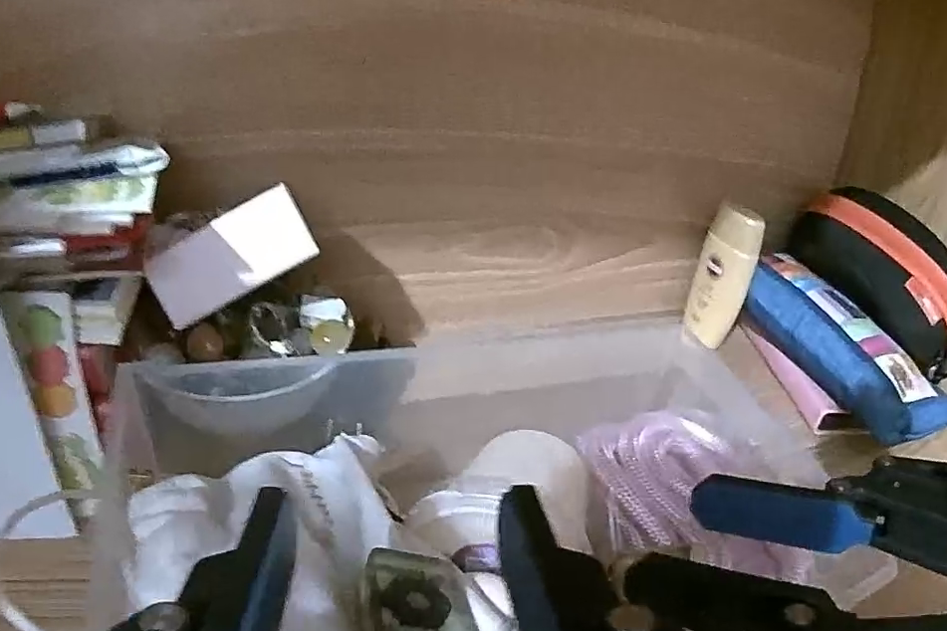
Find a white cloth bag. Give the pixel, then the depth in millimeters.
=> 210,512, 156 mm
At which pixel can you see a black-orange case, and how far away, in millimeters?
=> 887,263, 307 mm
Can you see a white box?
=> Yes.
